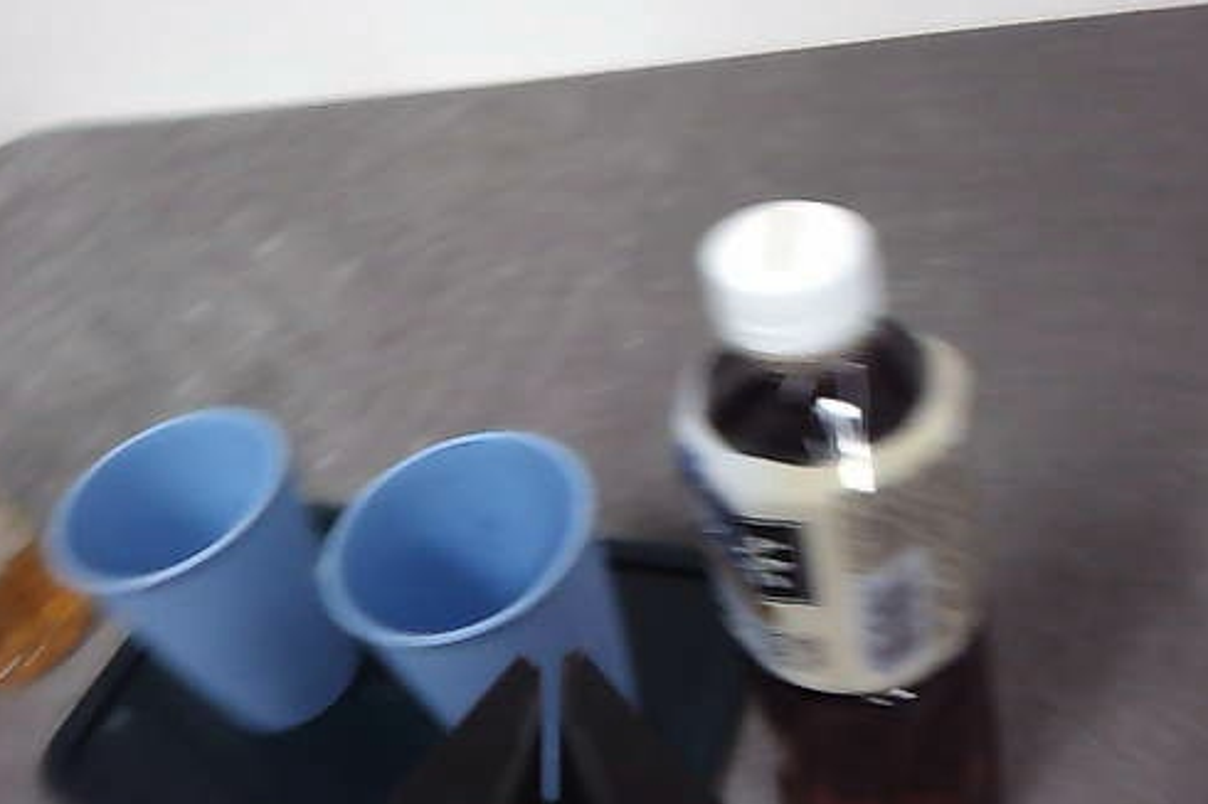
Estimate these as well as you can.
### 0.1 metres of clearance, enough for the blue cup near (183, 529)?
yep

